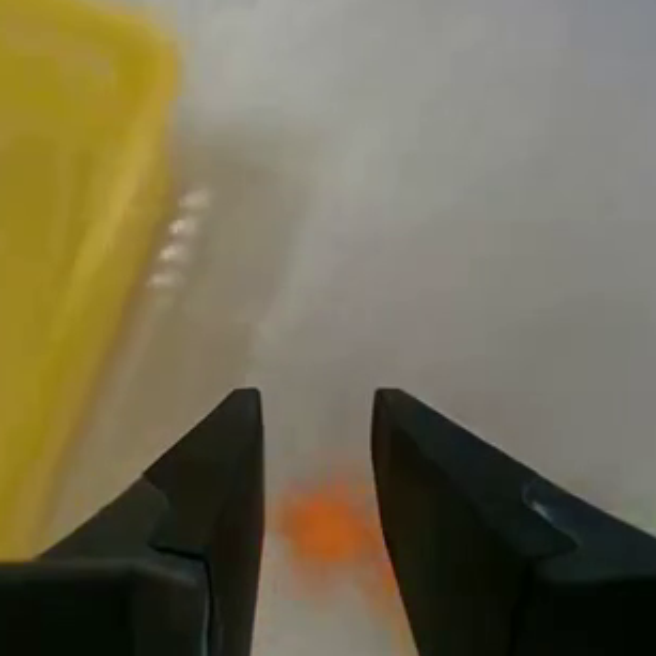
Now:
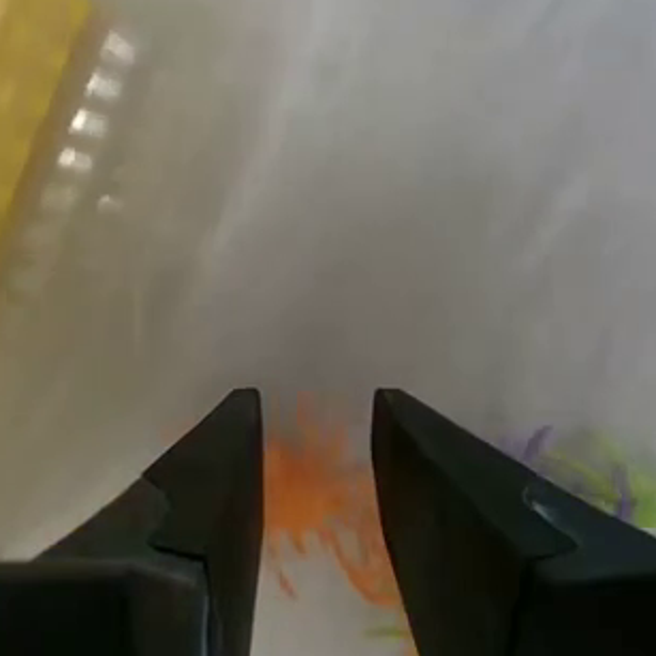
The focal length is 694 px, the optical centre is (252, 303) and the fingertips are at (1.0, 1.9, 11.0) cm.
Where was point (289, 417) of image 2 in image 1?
[327, 467]
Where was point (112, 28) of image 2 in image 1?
[189, 184]
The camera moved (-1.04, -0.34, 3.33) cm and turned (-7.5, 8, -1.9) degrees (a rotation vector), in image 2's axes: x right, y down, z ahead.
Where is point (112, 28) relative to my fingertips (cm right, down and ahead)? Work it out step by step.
In image 1: (189, 184)
Lens distortion: small
With the camera's turn undone = (189, 184) rotated by (7.5, -8, 1.9) degrees = (91, 80)
Parallax in y = 80 - 28 = 52 px
Pixels from centre = 80 - 303 = -223 px
Depth = (focal length * move down - pixels from centre * move ahead) / parallax = (694 * (-0.34) - (-223) * 3.33) / 52 = (-235.96 - (-742.59)) / 52 = 506.63 / 52 = 9.7 cm
Right of the camera = (x - centre x) * depth / focal length = (112 - 252) * 9.7 / 694 = -2.0 cm
Down from the camera = (y - centre y) * depth / focal length = (28 - 303) * 9.7 / 694 = -3.8 cm
Offset = (right, down, depth) - fingertips = (-2.0, -3.8, 9.7) - (1.0, 1.9, 11.0) = (-3.0, -5.7, -1.3) cm
Would closing now pinch that exact spot? no
